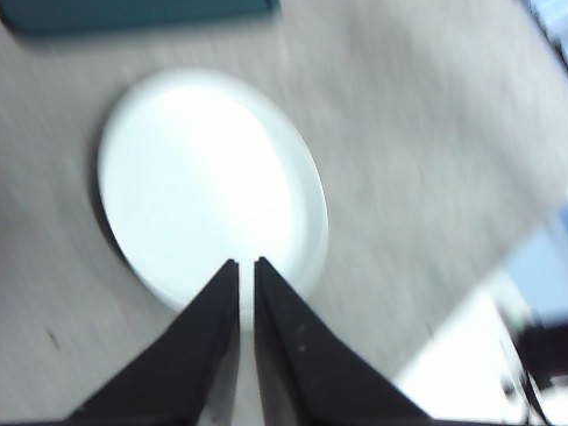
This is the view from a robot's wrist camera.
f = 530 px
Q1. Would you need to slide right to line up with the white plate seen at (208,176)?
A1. No.

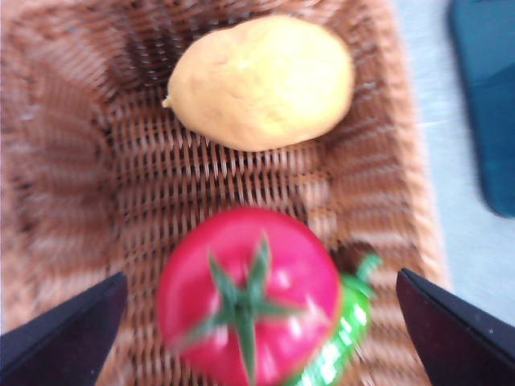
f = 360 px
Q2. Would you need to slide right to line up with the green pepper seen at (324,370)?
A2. Yes.

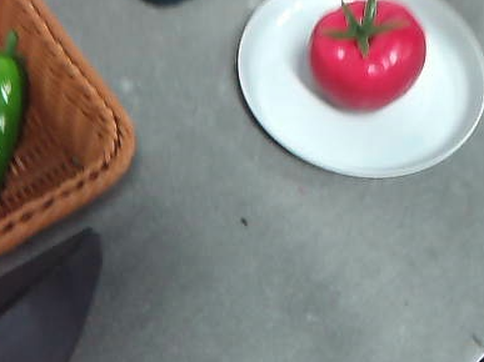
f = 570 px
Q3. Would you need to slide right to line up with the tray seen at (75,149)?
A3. No.

